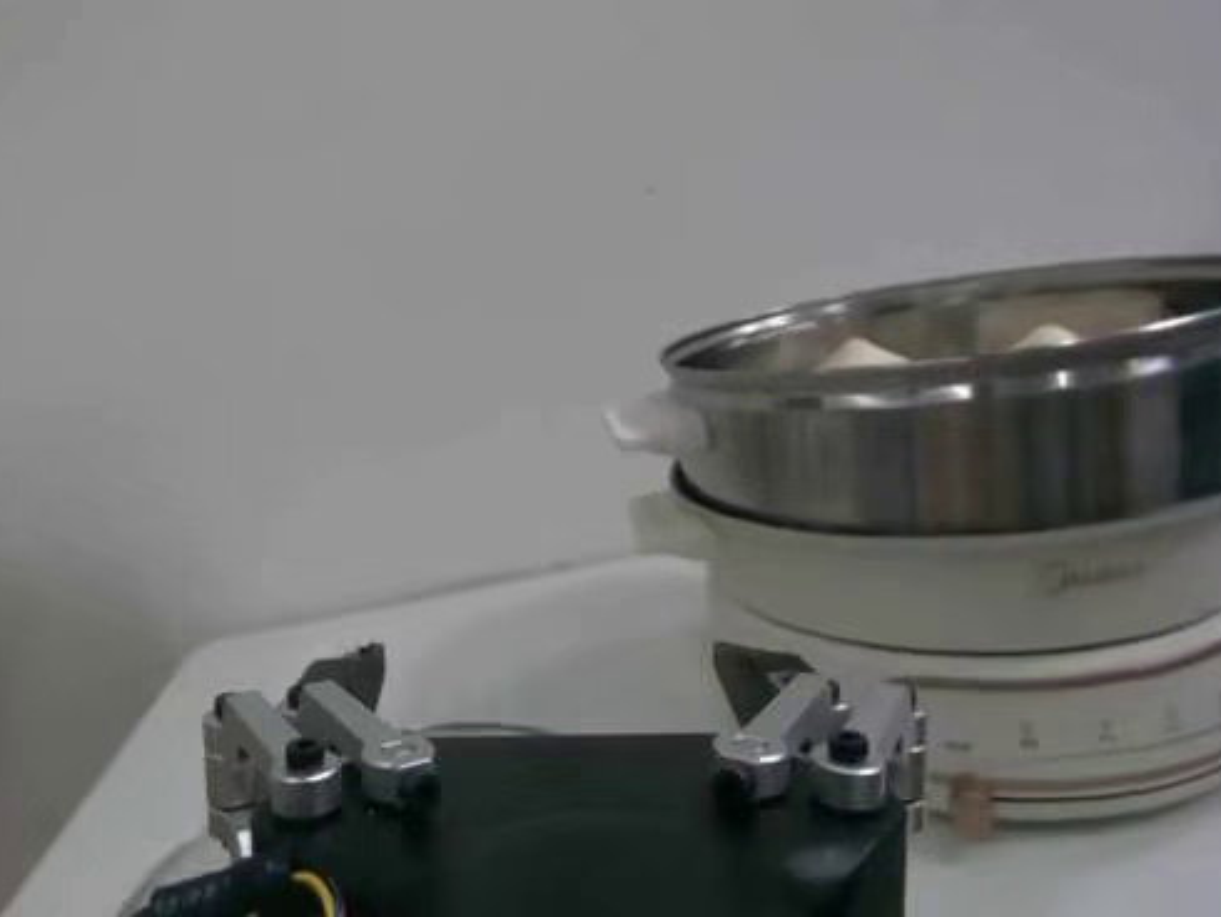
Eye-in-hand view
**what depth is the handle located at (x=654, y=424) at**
That's 42.6 centimeters.

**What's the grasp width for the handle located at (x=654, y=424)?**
About 4.6 centimeters across.

